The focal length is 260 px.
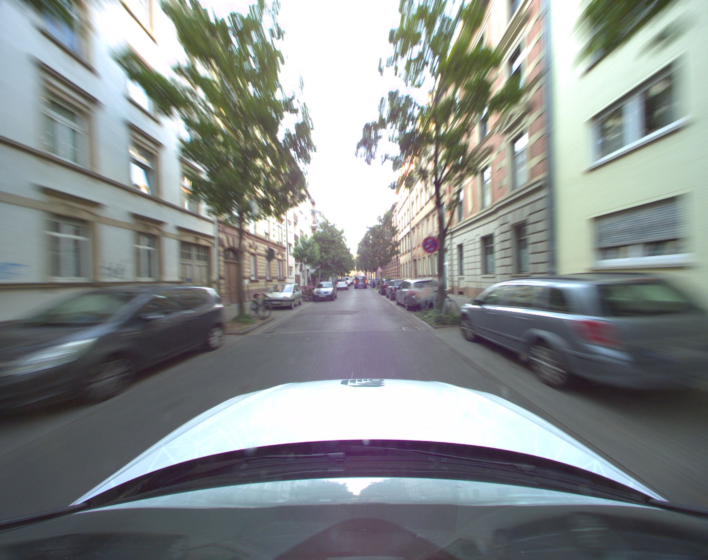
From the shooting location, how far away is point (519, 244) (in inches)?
446

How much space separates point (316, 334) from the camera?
7637mm

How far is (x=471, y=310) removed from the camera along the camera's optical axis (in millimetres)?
6017

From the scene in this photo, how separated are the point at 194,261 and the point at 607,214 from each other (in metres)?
16.6

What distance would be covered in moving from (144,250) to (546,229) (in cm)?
1515

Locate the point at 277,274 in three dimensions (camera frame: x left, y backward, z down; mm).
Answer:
(8171, -26665, -407)

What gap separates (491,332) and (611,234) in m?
5.24

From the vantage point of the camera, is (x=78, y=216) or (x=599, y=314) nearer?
(x=599, y=314)

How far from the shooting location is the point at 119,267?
360 inches

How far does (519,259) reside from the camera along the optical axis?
11329 mm

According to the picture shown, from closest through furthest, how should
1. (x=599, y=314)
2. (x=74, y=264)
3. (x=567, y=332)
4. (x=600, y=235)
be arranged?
(x=599, y=314) → (x=567, y=332) → (x=600, y=235) → (x=74, y=264)

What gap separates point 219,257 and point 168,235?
156 inches

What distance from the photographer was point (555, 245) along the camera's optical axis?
29.6 feet

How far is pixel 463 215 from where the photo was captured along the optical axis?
16.6m

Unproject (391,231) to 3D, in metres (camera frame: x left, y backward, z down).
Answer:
(-4.26, -35.14, -6.10)

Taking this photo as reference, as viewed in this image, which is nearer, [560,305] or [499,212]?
[560,305]

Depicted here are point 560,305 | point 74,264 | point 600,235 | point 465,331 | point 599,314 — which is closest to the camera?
point 599,314

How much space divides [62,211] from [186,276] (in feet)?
19.4

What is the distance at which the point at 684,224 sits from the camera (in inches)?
214

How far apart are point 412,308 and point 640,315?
10144 mm

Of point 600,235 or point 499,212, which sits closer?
point 600,235

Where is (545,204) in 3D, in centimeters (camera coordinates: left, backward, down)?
(-652, -926, -253)

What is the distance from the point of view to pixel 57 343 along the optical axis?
332 cm
